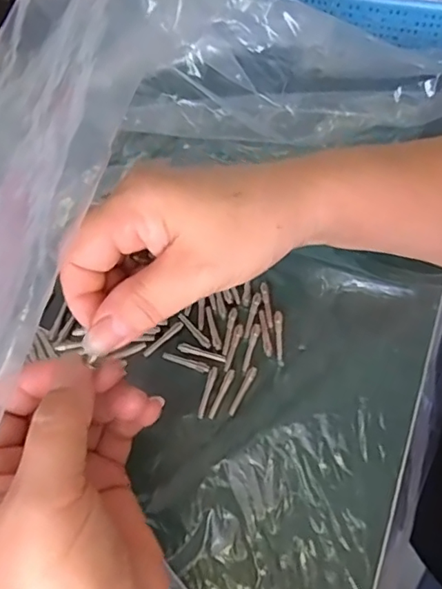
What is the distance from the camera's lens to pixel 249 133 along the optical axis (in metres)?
0.311

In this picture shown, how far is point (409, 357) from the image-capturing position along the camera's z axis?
0.987 feet

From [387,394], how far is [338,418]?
1.19 inches

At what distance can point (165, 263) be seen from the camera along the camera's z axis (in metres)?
0.229

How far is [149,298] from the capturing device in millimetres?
233

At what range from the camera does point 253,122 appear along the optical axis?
0.997 ft

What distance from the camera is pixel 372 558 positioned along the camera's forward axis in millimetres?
269

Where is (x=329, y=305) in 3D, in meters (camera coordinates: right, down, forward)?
(0.065, 0.005, 0.321)

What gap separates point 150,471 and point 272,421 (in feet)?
0.231

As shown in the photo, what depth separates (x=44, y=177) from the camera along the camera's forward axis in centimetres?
19.7

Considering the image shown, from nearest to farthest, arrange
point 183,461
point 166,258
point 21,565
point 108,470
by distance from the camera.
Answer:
point 21,565, point 166,258, point 108,470, point 183,461

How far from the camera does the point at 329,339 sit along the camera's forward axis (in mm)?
311

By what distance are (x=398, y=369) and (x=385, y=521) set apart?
0.075 metres

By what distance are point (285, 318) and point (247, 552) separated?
123 millimetres

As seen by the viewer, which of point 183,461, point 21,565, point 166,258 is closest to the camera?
point 21,565

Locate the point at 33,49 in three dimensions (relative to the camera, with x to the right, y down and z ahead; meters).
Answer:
(-0.098, -0.129, 0.267)

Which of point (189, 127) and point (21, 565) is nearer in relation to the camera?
point (21, 565)

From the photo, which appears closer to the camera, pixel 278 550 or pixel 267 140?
pixel 278 550

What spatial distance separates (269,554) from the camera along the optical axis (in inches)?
10.87

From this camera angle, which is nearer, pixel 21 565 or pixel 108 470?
pixel 21 565

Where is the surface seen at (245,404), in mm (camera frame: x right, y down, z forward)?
(14, 59, 304)

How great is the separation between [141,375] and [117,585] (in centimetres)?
12.8

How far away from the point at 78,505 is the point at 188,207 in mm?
121
